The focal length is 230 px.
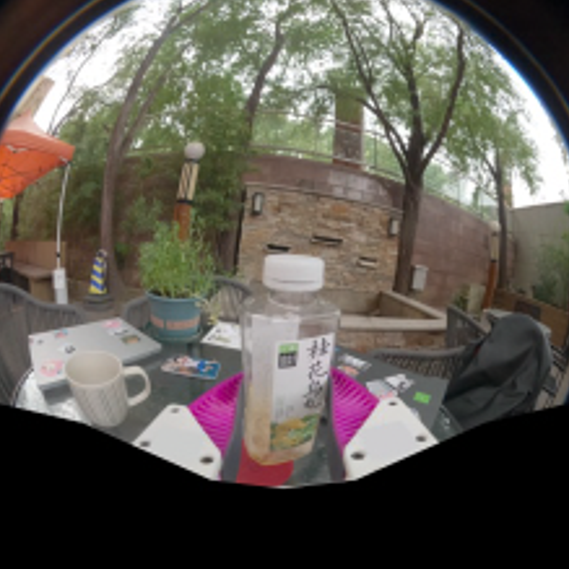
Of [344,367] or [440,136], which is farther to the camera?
[440,136]

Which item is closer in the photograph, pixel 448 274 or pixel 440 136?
pixel 440 136

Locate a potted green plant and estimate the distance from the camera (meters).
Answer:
(175,274), 0.450 meters

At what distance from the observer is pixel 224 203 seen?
101.97 inches

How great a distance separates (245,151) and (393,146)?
96.49 inches

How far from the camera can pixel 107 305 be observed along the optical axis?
2337 mm

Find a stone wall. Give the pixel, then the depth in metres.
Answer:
(318, 240), 3.289 metres

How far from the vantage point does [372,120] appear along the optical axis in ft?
9.978

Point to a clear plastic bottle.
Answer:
[287, 331]

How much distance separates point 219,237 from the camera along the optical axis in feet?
9.580

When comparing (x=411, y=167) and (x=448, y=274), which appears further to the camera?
(x=448, y=274)

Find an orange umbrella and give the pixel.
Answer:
[24, 159]

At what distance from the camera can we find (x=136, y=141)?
7.303 ft

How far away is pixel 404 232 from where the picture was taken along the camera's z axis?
3366 mm

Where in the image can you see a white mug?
(102, 388)

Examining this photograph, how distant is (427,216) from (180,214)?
158.06 inches

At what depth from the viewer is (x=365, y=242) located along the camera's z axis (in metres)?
3.376

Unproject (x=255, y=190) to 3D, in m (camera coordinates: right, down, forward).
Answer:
(-0.409, -1.337, 3.044)

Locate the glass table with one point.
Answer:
[196,388]

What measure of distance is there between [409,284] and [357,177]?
6.828 ft

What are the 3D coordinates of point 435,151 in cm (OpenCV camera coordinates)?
(238.6, -208.5, 249.1)

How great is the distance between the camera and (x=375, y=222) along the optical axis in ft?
10.921

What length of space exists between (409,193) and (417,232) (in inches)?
28.94
